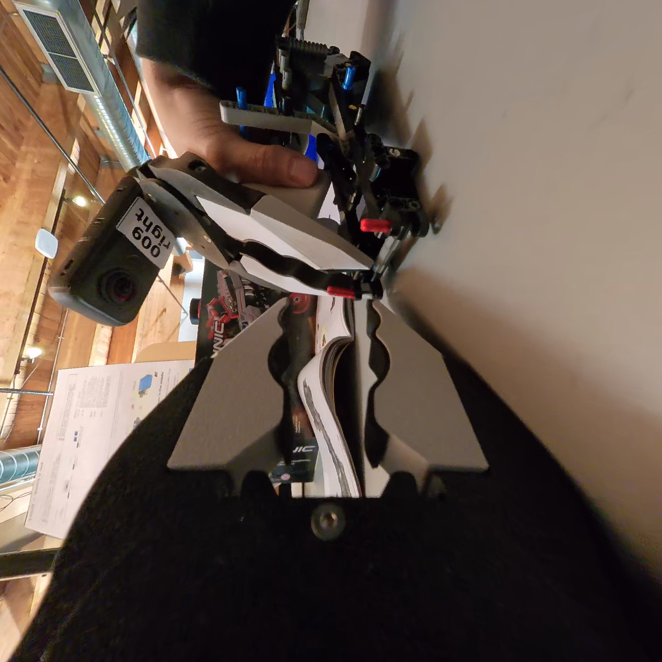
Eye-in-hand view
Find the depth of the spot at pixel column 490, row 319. Roughly 8.3 cm
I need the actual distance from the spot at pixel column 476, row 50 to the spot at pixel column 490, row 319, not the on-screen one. Roughly 9.0 cm
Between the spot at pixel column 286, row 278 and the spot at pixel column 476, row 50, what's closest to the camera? The spot at pixel column 476, row 50
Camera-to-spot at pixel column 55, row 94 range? Roughly 321.1 cm
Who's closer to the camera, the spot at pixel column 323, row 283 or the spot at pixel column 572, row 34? The spot at pixel column 572, row 34
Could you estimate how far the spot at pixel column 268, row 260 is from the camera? Roughly 18.3 cm
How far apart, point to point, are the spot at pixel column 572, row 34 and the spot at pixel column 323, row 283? Roughly 12.5 cm
